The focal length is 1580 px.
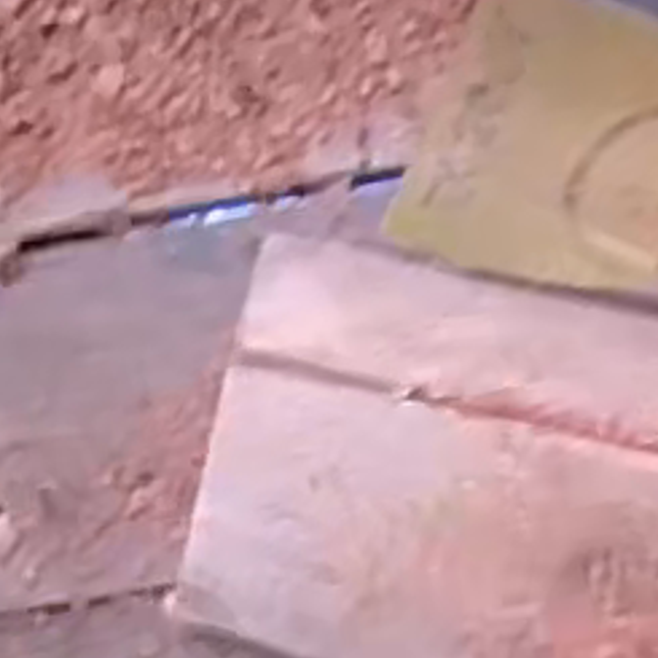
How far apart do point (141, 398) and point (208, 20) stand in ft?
0.370

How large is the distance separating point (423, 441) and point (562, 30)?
0.131m

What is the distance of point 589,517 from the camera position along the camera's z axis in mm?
406

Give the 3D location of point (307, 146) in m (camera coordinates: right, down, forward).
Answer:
(-0.007, -0.053, 0.467)

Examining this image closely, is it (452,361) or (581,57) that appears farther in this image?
(581,57)

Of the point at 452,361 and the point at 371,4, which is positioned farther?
the point at 371,4

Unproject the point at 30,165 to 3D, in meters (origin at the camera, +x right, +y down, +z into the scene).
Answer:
(-0.088, -0.049, 0.467)

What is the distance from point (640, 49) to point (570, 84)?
2.1 centimetres

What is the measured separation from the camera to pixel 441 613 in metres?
0.406

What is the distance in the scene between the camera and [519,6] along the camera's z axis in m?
0.461

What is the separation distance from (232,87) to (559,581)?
172 millimetres

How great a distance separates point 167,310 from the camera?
18.22 inches

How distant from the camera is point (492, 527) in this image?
0.405 metres

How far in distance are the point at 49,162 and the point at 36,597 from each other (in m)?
0.129

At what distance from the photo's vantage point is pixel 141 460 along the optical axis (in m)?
0.458

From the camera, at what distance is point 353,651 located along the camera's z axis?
0.407 m

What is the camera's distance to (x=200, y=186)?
0.465 meters

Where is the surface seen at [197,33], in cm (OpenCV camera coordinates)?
(-3.9, -8.6, 46.8)

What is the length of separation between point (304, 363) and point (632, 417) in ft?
0.278

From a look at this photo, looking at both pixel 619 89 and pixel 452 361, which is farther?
pixel 619 89

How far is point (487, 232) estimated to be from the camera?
460mm
